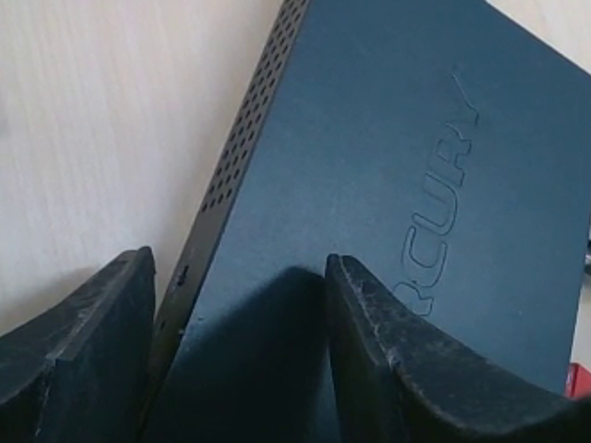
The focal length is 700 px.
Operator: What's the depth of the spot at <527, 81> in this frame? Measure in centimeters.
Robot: 18.4
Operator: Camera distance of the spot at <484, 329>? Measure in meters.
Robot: 0.163
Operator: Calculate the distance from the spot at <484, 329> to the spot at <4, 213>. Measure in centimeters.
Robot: 11.0
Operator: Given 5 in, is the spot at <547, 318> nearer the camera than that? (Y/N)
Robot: N
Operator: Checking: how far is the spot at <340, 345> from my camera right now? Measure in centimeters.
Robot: 12.8
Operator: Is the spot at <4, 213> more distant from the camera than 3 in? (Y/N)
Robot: Y
